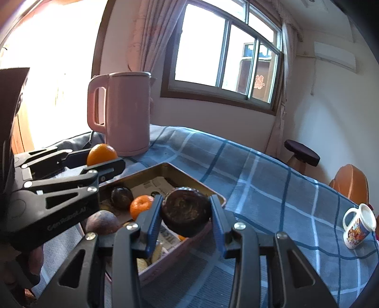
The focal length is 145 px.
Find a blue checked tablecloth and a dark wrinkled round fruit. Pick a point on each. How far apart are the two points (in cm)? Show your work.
Blue checked tablecloth: at (261, 180), depth ~ 32.7 cm
Dark wrinkled round fruit: at (186, 210), depth ~ 10.1 cm
Difference across the image ~ 19.0 cm
Depth difference = 32.7 - 10.1 = 22.6 cm
Total distance = sqrt(difference across the image**2 + depth difference**2) = sqrt(19.0**2 + 22.6**2) = 29.5 cm
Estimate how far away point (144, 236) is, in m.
0.07
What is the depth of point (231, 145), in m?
0.40
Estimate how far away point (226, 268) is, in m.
0.15
